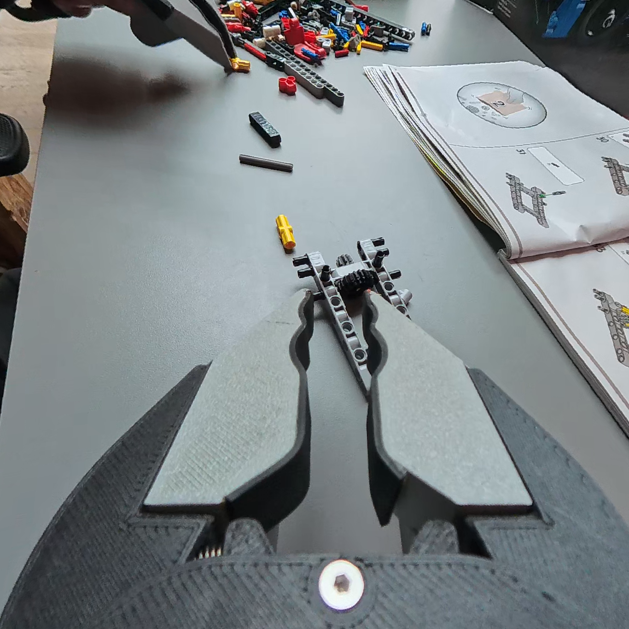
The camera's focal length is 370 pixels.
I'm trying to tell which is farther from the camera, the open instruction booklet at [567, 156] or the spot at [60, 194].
the open instruction booklet at [567, 156]
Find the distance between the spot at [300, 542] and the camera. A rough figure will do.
14 centimetres
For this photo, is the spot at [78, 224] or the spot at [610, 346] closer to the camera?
the spot at [610, 346]
